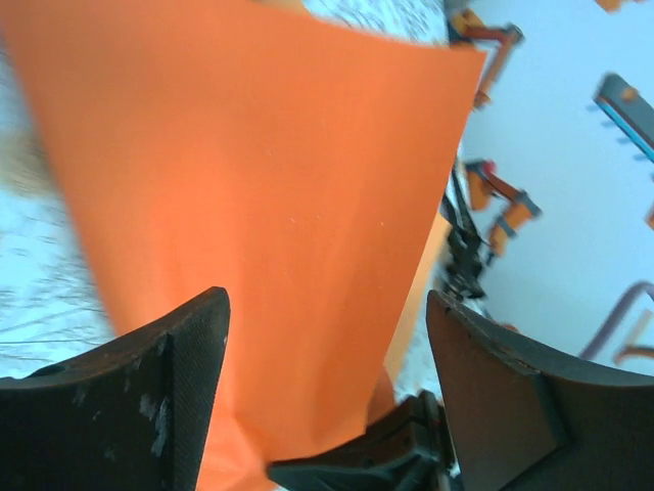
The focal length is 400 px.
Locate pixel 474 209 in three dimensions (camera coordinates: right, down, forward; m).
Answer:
(0.285, -0.070, 0.752)

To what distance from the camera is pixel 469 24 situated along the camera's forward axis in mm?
718

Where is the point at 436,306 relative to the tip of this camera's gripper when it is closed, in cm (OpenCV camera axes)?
(3.6, 0.1, -1.7)

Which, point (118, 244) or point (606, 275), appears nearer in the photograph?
point (118, 244)

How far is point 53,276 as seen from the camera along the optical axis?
23.8cm

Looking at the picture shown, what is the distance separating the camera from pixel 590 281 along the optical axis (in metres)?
0.643

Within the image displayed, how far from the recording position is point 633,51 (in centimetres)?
57.4

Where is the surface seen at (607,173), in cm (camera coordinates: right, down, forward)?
(43.9, -11.2, 61.1)

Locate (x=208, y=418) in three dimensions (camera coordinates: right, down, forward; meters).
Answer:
(-0.036, 0.054, 0.125)

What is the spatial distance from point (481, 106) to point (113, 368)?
77.6 cm

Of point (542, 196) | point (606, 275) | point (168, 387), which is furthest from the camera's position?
point (542, 196)

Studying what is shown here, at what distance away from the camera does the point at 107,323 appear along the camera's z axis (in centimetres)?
25.8

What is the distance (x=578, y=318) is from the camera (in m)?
0.660

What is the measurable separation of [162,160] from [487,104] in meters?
0.636

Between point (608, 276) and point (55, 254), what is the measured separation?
72.5 cm

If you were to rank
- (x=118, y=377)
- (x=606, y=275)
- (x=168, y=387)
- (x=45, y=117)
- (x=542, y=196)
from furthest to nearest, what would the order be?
1. (x=542, y=196)
2. (x=606, y=275)
3. (x=45, y=117)
4. (x=168, y=387)
5. (x=118, y=377)

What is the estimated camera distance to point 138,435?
0.080m

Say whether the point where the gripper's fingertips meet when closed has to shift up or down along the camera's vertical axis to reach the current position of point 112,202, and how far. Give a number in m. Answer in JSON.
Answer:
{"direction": "up", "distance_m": 0.047}

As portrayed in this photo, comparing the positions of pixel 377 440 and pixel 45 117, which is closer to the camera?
pixel 45 117

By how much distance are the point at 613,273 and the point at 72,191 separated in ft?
2.368

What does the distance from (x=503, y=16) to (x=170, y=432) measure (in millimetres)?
808

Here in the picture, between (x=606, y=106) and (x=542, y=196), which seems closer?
(x=606, y=106)

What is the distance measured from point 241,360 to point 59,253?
136 mm

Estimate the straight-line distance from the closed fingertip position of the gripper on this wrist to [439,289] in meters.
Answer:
0.469

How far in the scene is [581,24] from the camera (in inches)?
23.99

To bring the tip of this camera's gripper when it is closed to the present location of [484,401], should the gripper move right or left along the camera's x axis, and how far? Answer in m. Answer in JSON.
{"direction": "right", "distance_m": 0.036}

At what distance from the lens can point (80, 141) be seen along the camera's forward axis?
244 mm
